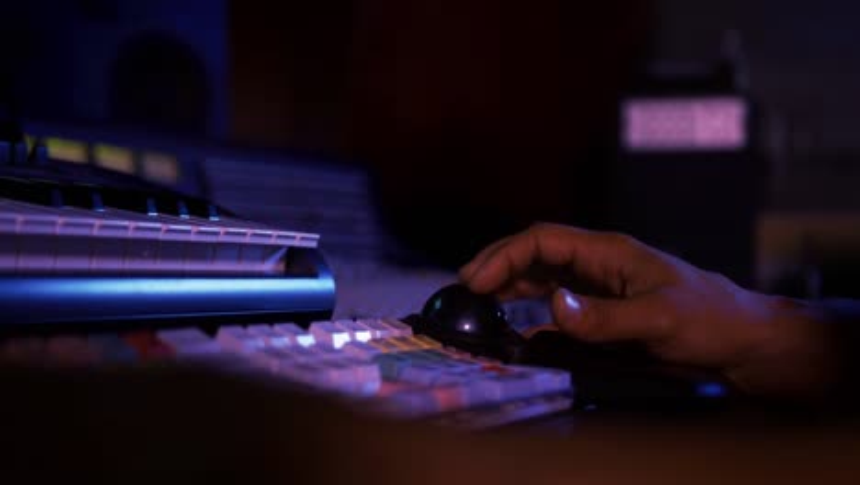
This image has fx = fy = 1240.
which is deeper the black electronic device at (572, 355) or the illuminated display panel at (684, 124)
illuminated display panel
Measure longest side of the black electronic device at (572, 355). (Unit: metres) Just the number.
0.185
Tell me how long the illuminated display panel at (684, 124) is, end to end. (Unit: metres) Just the number.
0.164
